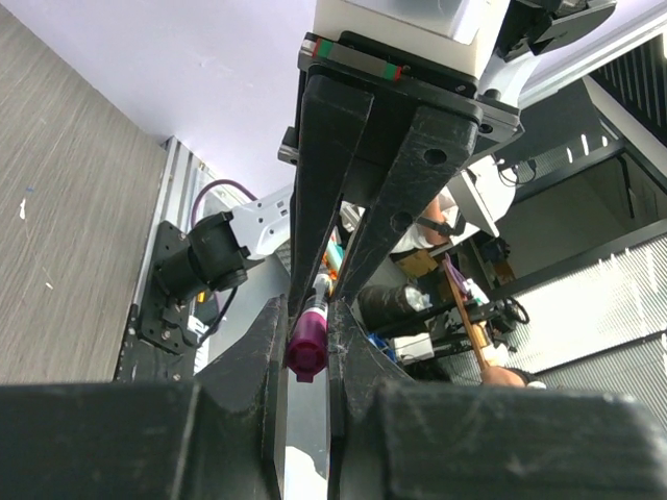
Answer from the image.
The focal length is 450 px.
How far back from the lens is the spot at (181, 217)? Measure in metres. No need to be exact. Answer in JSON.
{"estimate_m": 0.71}
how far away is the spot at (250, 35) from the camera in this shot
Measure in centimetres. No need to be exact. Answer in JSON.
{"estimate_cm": 68}
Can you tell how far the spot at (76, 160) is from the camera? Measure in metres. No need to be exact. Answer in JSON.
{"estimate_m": 0.56}
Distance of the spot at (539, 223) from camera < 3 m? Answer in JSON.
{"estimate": false}
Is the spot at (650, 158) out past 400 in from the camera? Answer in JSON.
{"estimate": false}
